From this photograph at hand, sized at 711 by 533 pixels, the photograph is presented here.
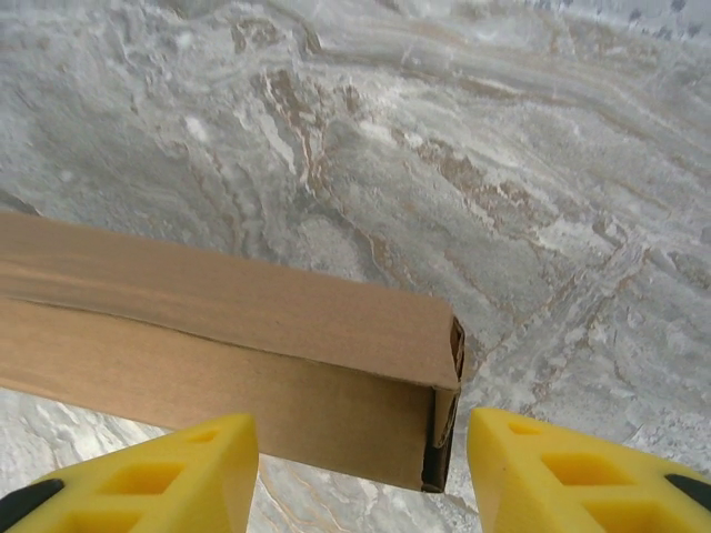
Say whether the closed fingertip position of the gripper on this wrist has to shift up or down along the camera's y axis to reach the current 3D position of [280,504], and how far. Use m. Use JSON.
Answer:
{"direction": "down", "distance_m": 0.109}

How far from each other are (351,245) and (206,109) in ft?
0.617

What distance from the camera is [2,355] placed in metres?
0.129

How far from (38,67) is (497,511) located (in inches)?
20.63

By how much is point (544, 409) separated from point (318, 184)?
9.04 inches

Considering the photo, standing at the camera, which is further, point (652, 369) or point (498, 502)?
point (652, 369)

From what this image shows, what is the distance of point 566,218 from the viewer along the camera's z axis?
328mm

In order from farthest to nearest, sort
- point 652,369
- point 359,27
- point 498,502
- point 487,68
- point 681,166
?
point 359,27 → point 487,68 → point 681,166 → point 652,369 → point 498,502

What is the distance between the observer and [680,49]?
0.387 m

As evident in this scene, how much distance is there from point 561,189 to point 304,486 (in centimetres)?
28.4

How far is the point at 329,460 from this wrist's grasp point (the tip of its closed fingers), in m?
0.027

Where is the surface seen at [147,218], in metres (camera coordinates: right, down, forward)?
(-0.167, -0.039, 0.343)

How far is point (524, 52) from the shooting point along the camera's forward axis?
39.3 cm

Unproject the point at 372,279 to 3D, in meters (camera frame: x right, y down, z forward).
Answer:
(0.011, 0.009, 0.315)

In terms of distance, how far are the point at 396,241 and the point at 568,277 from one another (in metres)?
0.126

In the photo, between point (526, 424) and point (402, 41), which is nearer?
point (526, 424)

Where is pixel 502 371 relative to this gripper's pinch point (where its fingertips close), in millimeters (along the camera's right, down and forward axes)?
(96, 34, 194)

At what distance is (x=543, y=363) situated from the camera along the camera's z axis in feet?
0.944

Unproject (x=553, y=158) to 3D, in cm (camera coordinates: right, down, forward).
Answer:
(15.9, -8.8, 34.9)

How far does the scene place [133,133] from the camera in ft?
1.232

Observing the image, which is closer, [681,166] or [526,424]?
[526,424]

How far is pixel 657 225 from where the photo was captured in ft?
1.058

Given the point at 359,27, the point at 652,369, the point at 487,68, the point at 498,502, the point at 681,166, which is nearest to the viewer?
the point at 498,502

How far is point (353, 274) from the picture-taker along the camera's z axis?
317 mm

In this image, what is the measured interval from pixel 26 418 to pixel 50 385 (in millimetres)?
214

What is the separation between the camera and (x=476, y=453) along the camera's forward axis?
8.9 centimetres

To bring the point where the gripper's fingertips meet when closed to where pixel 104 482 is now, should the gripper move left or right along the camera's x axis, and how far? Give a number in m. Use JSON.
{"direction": "left", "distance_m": 0.039}
